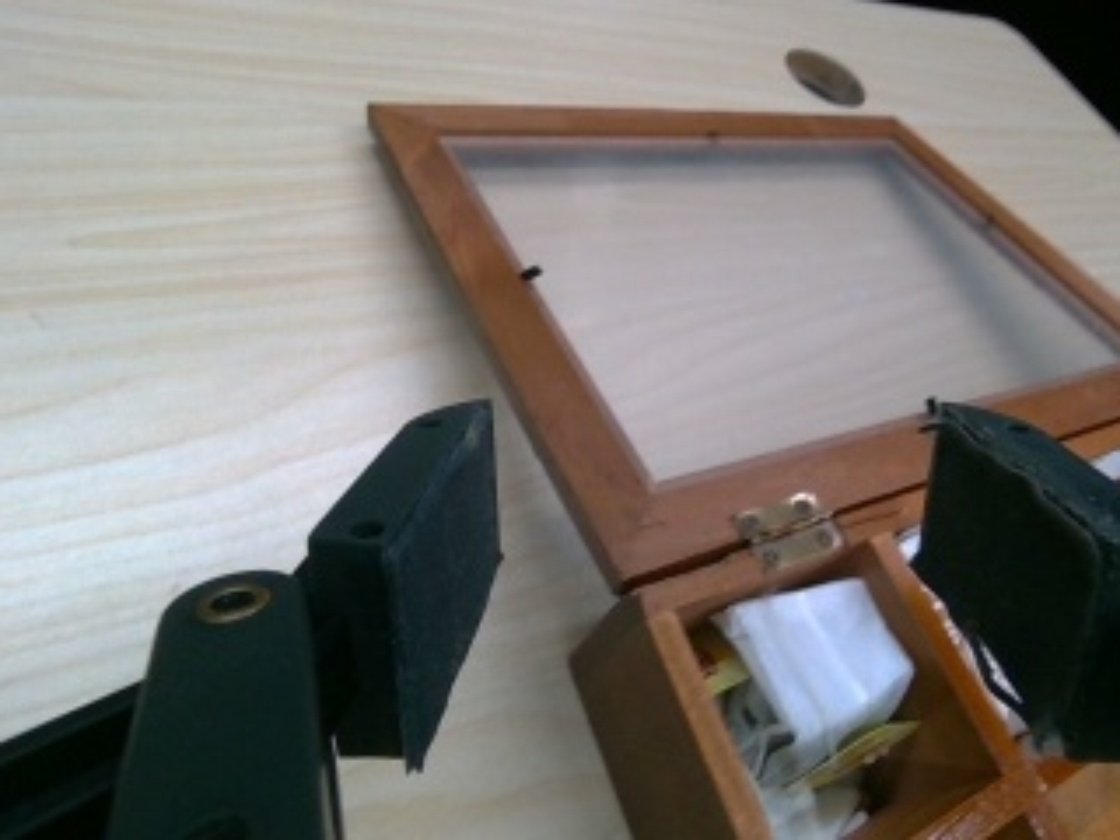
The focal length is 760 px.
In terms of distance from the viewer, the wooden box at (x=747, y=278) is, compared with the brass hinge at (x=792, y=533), farther.
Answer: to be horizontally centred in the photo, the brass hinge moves left.
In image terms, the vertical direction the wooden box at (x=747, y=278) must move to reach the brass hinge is down.
